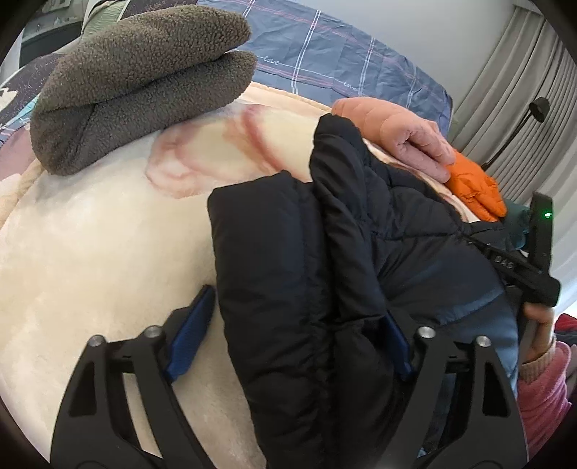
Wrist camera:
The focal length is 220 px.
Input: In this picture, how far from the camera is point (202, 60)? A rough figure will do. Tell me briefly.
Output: Its depth is about 17 centimeters.
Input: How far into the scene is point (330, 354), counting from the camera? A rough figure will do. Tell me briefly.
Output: Roughly 9 centimeters from the viewpoint.
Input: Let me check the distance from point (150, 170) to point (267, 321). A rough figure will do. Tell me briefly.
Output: 14 centimeters
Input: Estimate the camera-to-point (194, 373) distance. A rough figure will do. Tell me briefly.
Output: Estimated at 8 centimeters.
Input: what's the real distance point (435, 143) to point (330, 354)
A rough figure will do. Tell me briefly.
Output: About 45 centimeters apart.
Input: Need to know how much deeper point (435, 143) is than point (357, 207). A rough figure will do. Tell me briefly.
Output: 24 centimeters, approximately.
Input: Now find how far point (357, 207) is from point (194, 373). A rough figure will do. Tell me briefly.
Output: Straight line: 12 centimeters.
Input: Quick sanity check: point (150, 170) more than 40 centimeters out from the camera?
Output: no
